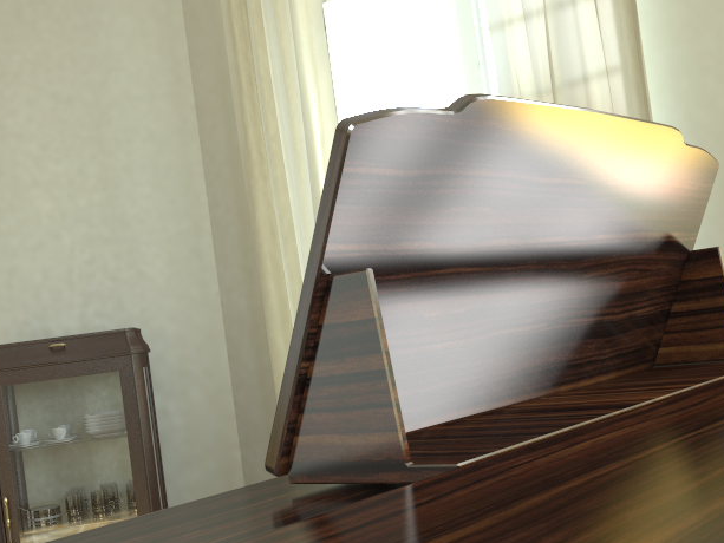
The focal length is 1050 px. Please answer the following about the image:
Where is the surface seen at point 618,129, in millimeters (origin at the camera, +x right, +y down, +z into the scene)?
(243, -135, 1035)

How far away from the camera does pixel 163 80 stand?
4.71 metres

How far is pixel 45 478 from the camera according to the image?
3.99 meters

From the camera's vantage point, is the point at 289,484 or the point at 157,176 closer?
the point at 289,484

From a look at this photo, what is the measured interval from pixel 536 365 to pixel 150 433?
3.25 meters

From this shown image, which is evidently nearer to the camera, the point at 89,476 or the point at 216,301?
the point at 89,476

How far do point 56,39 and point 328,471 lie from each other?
431cm

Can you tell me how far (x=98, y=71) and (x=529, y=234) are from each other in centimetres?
404

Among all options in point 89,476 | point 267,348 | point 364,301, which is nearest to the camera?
point 364,301

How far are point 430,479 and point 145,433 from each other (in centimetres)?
367

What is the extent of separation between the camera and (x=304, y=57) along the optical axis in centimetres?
403

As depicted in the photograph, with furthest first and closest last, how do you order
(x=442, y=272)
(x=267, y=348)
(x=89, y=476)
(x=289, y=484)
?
(x=267, y=348)
(x=89, y=476)
(x=442, y=272)
(x=289, y=484)

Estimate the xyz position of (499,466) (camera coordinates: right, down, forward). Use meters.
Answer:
(0.07, 0.10, 0.56)

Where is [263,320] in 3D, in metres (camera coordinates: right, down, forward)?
(-0.43, 0.21, 4.52)

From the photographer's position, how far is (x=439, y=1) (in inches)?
170

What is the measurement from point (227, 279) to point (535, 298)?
3.72 metres

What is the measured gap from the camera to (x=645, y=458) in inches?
21.0

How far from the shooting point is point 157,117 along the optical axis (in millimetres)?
4696

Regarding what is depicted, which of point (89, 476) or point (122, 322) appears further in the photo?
point (122, 322)

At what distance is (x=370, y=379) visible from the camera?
72 cm

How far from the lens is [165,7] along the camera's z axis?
474cm

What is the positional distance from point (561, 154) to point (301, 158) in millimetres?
3187

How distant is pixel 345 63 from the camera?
461 cm
